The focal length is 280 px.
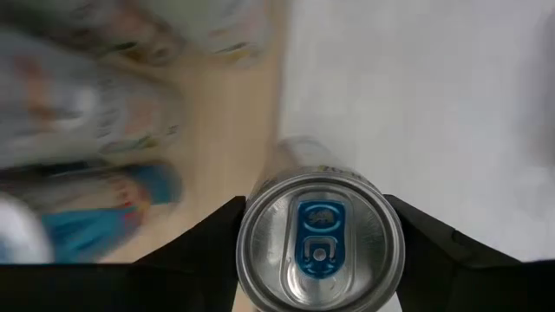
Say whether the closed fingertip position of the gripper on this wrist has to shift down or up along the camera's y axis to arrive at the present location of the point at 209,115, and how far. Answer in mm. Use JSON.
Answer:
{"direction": "up", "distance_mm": 55}

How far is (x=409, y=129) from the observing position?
0.265m

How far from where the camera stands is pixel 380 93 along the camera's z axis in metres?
0.263

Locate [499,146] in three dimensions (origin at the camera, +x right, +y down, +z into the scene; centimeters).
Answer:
(20.6, -1.1, 26.1)

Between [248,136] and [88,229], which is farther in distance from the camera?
[248,136]

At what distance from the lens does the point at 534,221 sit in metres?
0.266

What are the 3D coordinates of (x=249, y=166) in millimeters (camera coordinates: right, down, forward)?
(-26, 7, 236)

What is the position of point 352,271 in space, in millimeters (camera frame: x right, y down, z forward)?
(22, 34, 83)

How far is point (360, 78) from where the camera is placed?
26.3 centimetres

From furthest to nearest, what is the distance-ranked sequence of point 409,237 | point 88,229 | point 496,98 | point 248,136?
point 496,98 > point 248,136 > point 88,229 > point 409,237

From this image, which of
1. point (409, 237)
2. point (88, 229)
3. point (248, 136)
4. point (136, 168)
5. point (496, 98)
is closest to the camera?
point (409, 237)

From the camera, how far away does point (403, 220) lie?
0.083 metres

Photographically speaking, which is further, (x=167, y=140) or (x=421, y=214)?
(x=167, y=140)

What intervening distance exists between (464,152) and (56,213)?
31.0cm

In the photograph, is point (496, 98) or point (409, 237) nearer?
point (409, 237)

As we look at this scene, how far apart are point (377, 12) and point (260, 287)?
26.1 centimetres

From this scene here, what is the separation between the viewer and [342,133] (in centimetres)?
27.0

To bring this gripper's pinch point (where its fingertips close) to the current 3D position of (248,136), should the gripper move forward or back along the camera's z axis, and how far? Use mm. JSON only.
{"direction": "forward", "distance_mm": 124}

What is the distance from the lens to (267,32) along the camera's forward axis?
0.218m

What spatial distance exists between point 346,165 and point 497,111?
14.7 centimetres

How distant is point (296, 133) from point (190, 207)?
0.119 meters

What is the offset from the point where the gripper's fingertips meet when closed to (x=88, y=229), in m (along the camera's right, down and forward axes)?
(-0.107, 0.017, 0.031)

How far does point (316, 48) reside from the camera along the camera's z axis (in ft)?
0.862

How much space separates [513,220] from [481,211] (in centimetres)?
3.1

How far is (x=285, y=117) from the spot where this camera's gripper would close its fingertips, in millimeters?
173

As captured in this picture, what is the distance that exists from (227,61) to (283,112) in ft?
0.240

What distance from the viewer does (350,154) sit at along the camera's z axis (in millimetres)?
272
